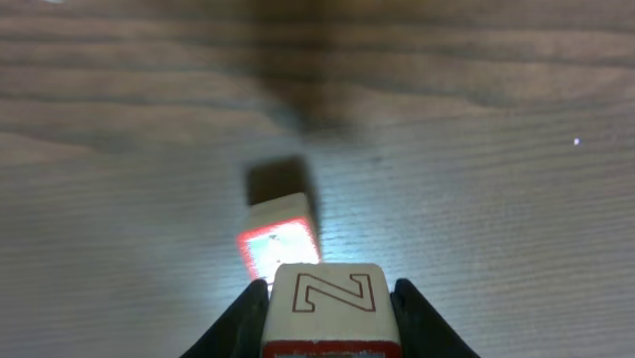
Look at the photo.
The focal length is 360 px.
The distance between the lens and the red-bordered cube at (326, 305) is 80 mm.
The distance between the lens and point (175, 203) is 171 mm.
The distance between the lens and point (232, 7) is 148 mm.
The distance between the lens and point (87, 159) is 164 mm.
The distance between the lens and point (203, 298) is 186 mm.
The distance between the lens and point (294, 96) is 159 mm.
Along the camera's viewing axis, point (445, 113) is 164 mm out.
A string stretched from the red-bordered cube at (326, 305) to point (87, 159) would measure 140 mm.
